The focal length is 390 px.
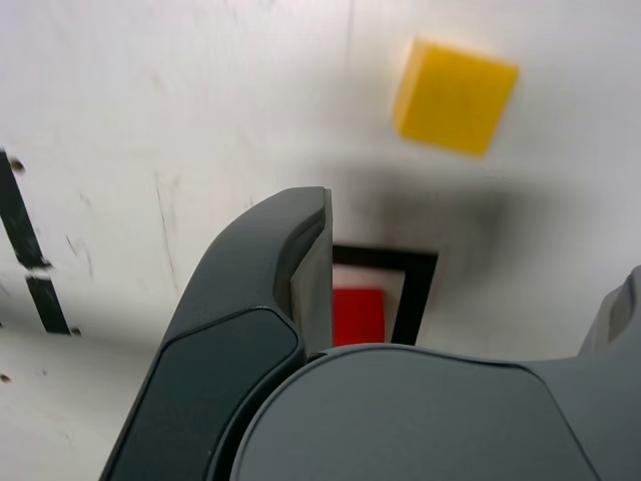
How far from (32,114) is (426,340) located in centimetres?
28.8

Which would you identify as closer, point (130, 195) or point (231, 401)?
point (231, 401)

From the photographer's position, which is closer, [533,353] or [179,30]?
[179,30]

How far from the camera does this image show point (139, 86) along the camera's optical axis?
0.21 metres

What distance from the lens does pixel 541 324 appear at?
0.27m

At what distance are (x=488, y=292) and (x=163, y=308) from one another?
0.23 meters

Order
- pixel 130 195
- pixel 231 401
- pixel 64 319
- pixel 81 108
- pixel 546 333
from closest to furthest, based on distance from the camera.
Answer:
1. pixel 231 401
2. pixel 81 108
3. pixel 130 195
4. pixel 546 333
5. pixel 64 319

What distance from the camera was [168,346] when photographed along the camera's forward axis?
72 millimetres

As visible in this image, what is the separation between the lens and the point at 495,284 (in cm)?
25.4

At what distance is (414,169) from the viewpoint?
0.22 meters

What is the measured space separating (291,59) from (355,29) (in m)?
0.03

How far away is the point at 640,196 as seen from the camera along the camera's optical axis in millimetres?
215

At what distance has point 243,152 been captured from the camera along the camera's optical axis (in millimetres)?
223

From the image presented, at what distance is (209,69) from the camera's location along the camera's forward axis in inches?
7.94

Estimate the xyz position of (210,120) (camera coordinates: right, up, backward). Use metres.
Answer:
(-0.059, 0.066, -0.215)

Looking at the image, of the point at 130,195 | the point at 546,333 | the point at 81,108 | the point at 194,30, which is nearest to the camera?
the point at 194,30

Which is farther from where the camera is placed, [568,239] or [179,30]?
[568,239]

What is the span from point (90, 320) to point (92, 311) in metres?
0.01

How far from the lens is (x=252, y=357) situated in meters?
0.07

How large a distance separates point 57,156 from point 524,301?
0.31 meters

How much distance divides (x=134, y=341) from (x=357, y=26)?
273 millimetres

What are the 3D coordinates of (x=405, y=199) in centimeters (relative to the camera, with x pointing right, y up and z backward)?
(5.1, 2.4, -22.9)

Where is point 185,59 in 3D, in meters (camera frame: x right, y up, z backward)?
(-0.068, 0.093, -0.200)
